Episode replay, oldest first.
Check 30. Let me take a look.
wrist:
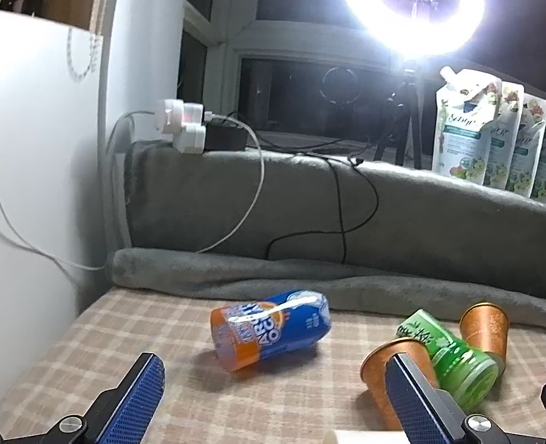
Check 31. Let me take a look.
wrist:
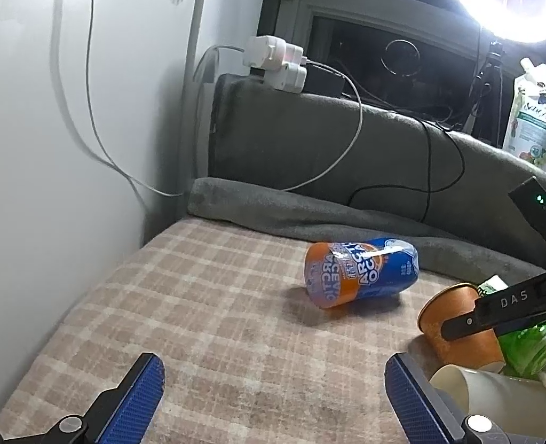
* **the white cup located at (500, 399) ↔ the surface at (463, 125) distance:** 48.3 centimetres
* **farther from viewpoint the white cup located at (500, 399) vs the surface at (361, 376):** the surface at (361, 376)
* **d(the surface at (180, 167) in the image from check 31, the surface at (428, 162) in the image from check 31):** 37.6 centimetres
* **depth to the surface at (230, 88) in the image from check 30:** 112.2 centimetres
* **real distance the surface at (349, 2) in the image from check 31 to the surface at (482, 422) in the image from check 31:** 124.7 centimetres
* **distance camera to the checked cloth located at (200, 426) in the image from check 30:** 23.0 centimetres
